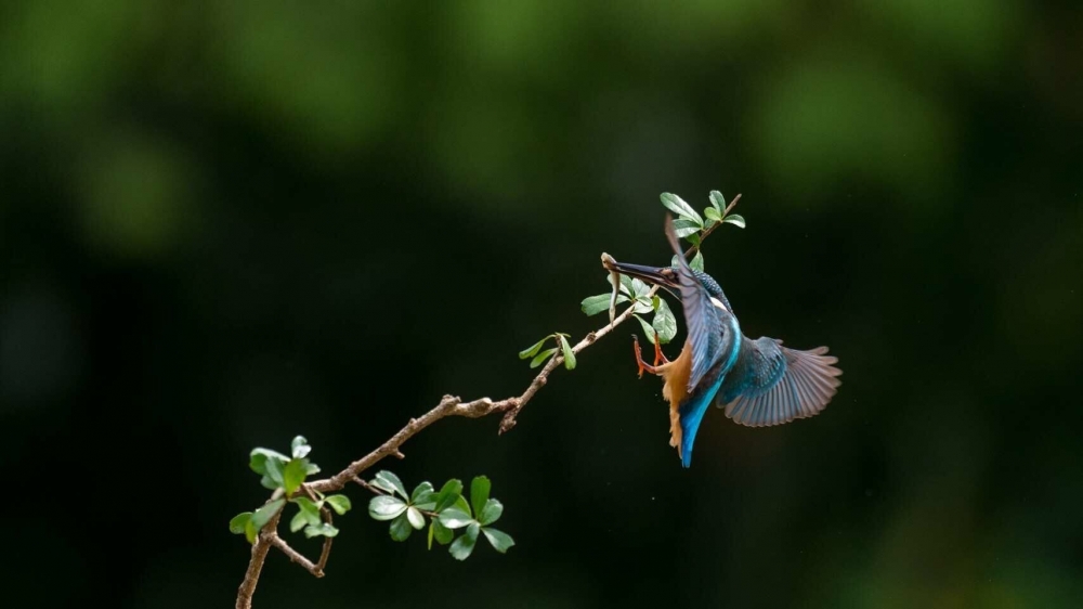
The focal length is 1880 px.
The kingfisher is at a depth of 104.9 centimeters.
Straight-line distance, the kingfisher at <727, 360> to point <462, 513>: 23.1 centimeters.
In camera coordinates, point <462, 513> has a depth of 87.7 centimeters.
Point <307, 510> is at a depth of 82.8 centimeters.
